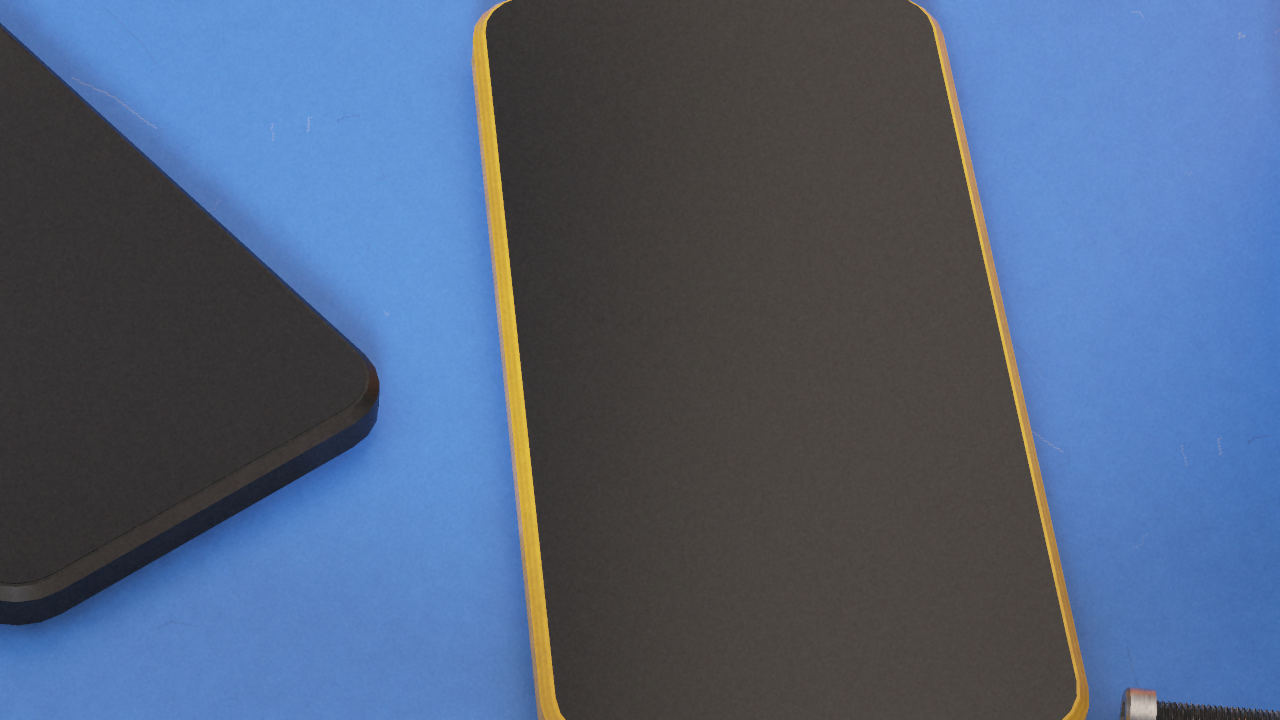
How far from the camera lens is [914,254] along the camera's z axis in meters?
0.628

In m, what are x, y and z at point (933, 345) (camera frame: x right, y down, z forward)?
(0.044, -0.002, 0.615)

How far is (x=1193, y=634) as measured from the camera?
1.933ft

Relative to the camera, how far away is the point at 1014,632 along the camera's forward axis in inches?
22.69

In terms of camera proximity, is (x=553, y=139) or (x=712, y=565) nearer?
(x=712, y=565)

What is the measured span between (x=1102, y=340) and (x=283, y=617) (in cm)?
13.8

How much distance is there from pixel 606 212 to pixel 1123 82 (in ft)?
0.320

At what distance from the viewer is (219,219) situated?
635 millimetres

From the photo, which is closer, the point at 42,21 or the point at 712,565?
the point at 712,565

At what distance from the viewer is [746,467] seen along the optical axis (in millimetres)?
595

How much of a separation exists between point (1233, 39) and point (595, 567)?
169 millimetres

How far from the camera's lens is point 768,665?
1.866 feet

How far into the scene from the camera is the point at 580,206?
63.1cm

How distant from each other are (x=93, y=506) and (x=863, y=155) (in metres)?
0.140

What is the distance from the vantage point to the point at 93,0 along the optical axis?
26.32 inches

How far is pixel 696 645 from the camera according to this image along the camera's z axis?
570mm

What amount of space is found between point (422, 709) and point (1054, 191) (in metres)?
0.148

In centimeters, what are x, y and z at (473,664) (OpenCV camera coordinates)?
(-2.4, 4.3, 57.6)

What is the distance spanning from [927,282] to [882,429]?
0.032 m

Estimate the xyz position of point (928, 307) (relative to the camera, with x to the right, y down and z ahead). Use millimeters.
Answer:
(44, -8, 621)
